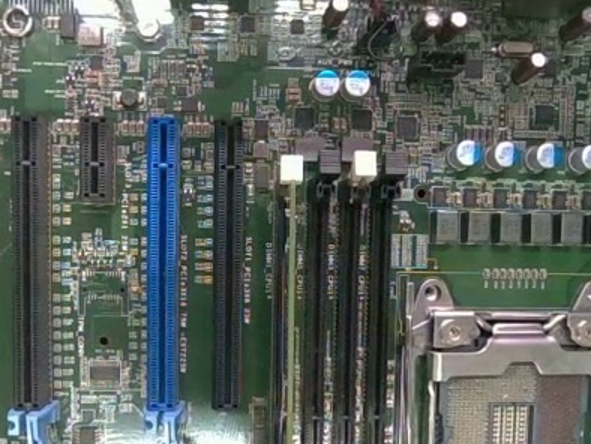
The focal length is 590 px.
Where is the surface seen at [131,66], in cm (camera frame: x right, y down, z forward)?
(-5.2, -4.9, 19.0)

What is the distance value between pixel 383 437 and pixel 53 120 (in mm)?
148

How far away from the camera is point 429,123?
7.87 inches

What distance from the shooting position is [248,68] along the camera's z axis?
194 millimetres

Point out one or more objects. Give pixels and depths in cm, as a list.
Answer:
- ram (291,335): 18.7 cm

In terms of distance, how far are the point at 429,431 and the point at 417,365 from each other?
2.2 cm

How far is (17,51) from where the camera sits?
0.185m

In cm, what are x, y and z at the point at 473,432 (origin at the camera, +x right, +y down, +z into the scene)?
(6.0, 7.1, 19.5)

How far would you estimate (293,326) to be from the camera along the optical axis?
7.40 inches

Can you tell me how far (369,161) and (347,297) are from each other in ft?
0.149

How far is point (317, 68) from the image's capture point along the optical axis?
196 millimetres

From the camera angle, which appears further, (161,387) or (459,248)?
(459,248)

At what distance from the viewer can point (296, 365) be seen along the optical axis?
0.621 ft

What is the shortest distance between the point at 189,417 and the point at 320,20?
0.136 meters

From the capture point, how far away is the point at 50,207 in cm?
18.5

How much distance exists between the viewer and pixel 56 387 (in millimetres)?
182
